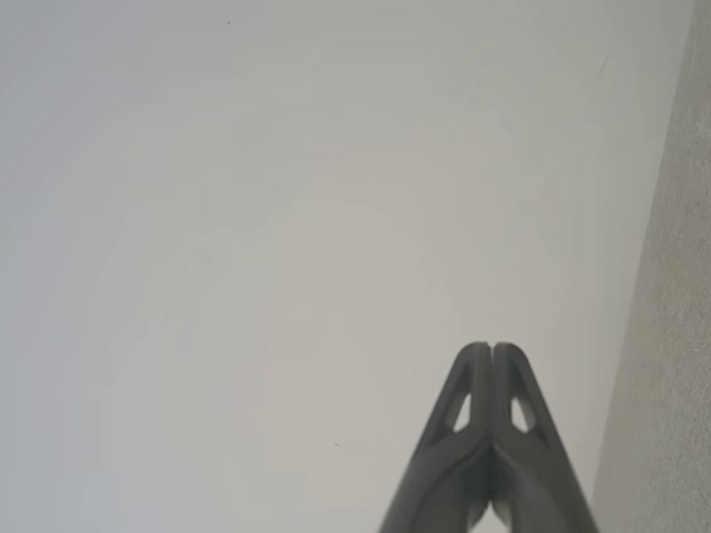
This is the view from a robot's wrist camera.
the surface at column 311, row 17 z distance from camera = 48.2cm
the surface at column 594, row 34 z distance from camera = 45.4cm
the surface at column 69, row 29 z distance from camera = 50.8cm
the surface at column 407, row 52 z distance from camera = 48.2cm
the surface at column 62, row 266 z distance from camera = 60.0cm
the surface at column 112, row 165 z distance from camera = 55.3cm
